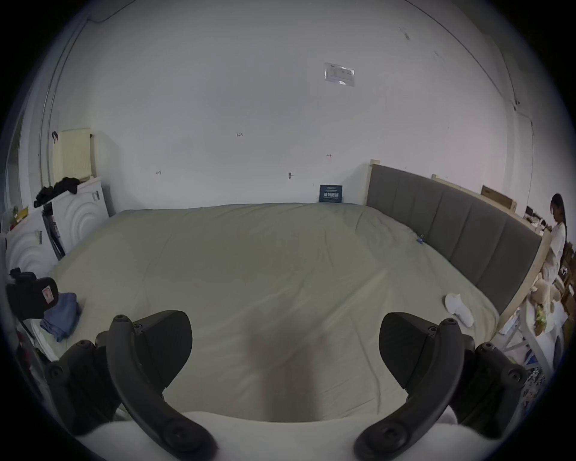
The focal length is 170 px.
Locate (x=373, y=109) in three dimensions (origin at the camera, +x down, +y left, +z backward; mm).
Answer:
(-905, -633, -959)

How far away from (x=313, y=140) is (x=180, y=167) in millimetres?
945

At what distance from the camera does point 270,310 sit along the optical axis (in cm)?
37.9

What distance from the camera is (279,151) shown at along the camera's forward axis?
1.05 metres

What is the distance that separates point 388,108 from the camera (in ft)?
3.13

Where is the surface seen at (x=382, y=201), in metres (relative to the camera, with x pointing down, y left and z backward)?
(-0.188, -0.597, -0.963)

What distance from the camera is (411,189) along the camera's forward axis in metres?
0.71

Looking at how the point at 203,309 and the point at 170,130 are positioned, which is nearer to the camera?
the point at 203,309

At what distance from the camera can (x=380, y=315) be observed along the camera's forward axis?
354 mm

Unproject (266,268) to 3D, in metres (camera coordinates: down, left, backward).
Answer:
(0.116, 0.067, -0.515)

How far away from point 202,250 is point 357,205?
1.01 metres

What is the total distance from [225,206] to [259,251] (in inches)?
22.56

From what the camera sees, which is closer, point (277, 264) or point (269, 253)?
point (277, 264)

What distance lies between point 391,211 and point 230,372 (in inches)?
40.49

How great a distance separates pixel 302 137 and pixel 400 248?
2.925 feet

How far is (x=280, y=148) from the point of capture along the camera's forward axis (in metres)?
1.04

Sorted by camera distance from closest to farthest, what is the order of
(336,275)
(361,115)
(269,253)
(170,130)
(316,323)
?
(316,323), (336,275), (269,253), (170,130), (361,115)

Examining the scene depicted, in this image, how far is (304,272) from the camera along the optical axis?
1.658ft

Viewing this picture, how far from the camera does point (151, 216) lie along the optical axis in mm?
875

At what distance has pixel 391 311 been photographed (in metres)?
0.36

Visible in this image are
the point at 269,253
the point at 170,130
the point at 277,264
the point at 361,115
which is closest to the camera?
the point at 277,264

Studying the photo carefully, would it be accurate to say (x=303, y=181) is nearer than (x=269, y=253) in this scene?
No

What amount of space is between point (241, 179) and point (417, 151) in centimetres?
150.2
